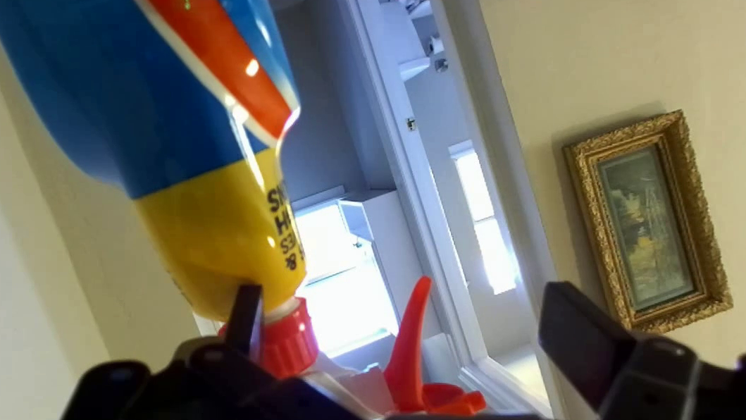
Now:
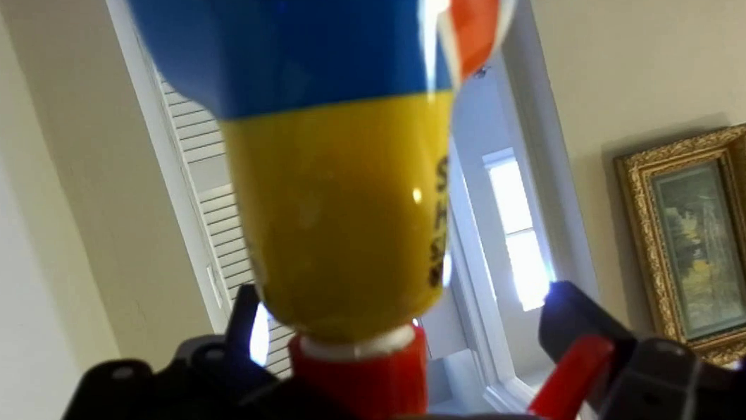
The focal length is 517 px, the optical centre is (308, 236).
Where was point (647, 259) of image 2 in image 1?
[596, 238]
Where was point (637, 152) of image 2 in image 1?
[583, 140]
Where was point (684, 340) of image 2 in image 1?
[633, 311]
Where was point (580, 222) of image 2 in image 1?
[534, 207]
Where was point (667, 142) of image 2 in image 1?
[609, 130]
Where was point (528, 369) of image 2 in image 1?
[502, 350]
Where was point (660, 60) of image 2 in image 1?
[599, 55]
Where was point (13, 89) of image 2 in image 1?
out of view
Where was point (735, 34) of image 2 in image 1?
[665, 28]
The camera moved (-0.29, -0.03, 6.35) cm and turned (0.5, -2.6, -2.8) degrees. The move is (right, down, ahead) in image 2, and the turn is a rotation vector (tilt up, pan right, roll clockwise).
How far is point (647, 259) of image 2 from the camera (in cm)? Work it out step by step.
Same point in image 1: (596, 238)
Lens distortion: small
Without the rotation = (596, 238) rotated by (-0.5, 2.6, 2.8) degrees = (627, 258)
Disparity in x = 627 - 647 = -20 px
Pixels from centre = 627 - 308 = 319 px
Depth = (focal length * move right - pixels from centre * move ahead) / disparity = (517 * (-0.29) - 319 * 6.35) / (-20) = (-149.93 - 2025.65) / (-20) = -2175.58 / (-20) = 108.8 cm
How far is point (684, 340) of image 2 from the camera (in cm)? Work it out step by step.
Same point in image 1: (633, 311)
Lens distortion: small
Without the rotation = (633, 311) rotated by (-0.5, 2.6, 2.8) degrees = (663, 335)
Disparity in x = 663 - 684 = -21 px
Pixels from centre = 663 - 308 = 355 px
Depth = (focal length * move right - pixels from centre * move ahead) / disparity = (517 * (-0.29) - 355 * 6.35) / (-21) = (-149.93 - 2254.25) / (-21) = -2404.18 / (-21) = 114.5 cm
